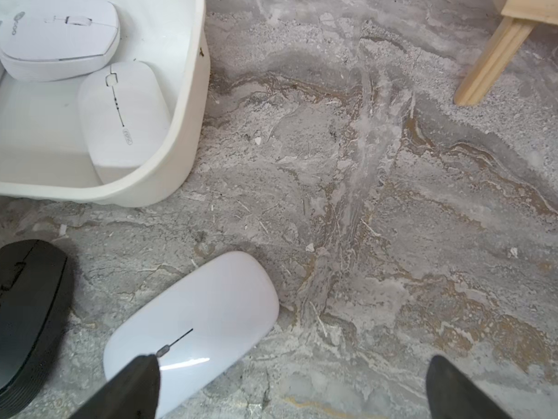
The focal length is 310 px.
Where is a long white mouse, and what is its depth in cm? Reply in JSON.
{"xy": [201, 324], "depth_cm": 18.6}
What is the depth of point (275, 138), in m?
0.244
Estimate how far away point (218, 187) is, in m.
0.234
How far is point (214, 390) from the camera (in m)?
0.198
